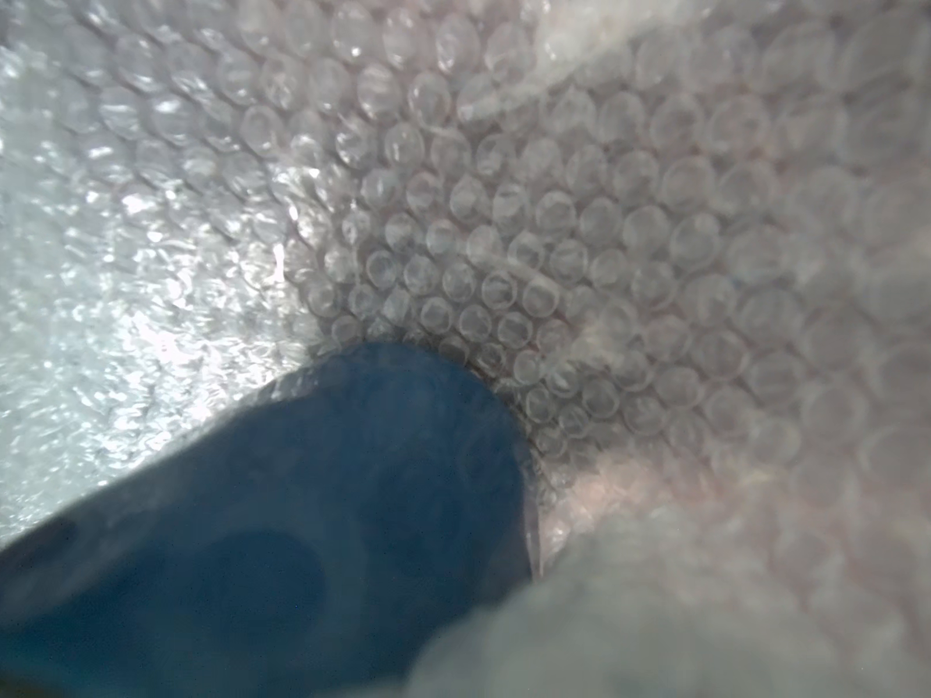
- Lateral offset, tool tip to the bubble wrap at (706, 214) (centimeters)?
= right: 4.9
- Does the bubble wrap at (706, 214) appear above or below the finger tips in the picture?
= above
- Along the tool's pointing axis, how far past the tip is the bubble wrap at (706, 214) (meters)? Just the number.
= 0.028
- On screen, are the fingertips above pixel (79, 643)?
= yes
